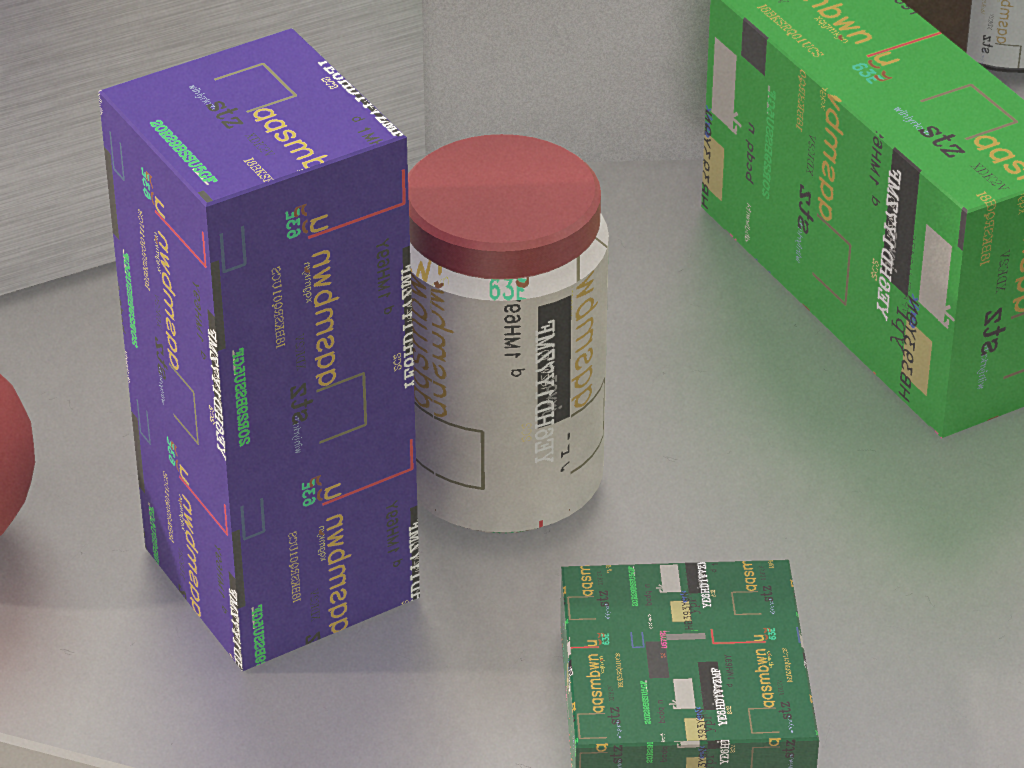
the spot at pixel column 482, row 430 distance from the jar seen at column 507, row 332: 4.3 cm
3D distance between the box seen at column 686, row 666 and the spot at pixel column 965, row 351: 18.5 cm
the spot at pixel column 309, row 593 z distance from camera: 102.5 cm
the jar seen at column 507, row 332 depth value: 101.9 cm
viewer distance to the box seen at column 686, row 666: 98.9 cm
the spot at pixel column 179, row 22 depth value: 115.3 cm
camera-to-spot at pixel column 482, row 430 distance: 104.6 cm
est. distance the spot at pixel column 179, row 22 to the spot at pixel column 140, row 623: 24.1 cm
